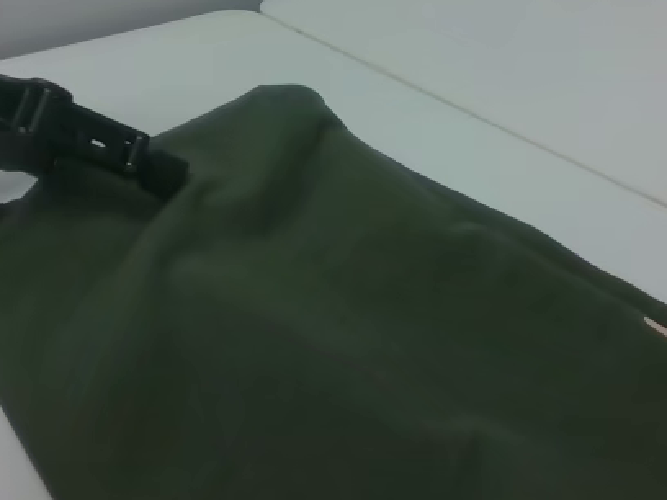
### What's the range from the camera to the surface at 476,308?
About 0.400 m

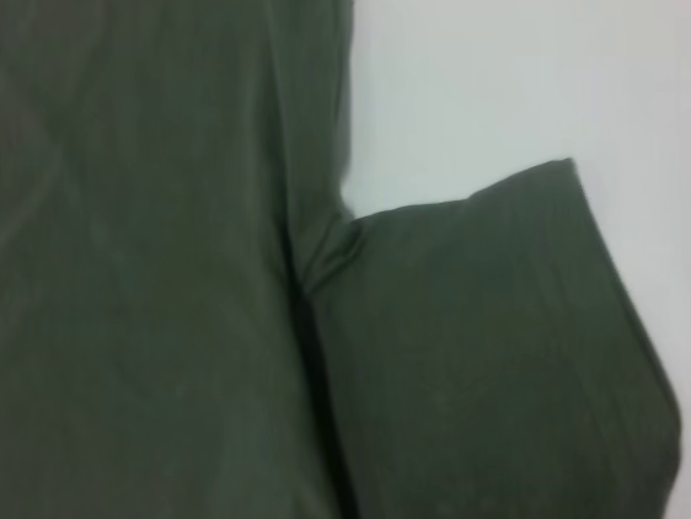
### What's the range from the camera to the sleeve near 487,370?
About 0.224 m

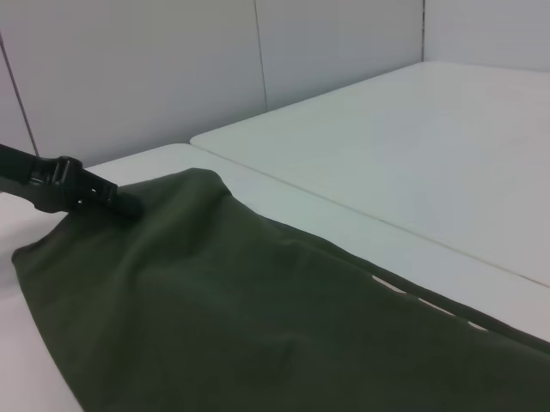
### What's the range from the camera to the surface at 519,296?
About 0.375 m

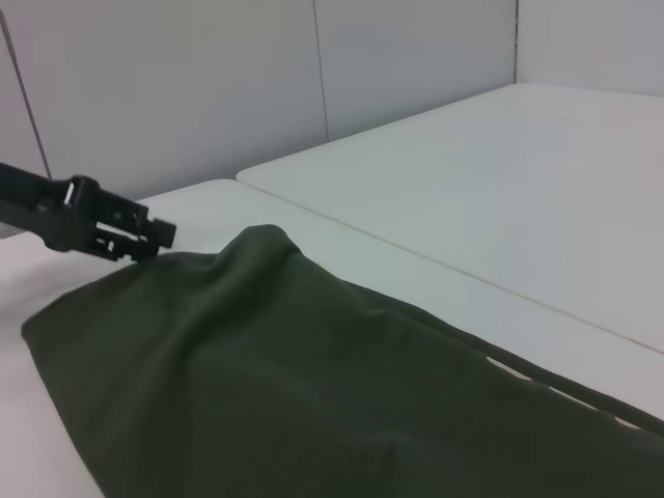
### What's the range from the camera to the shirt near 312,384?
About 0.387 m

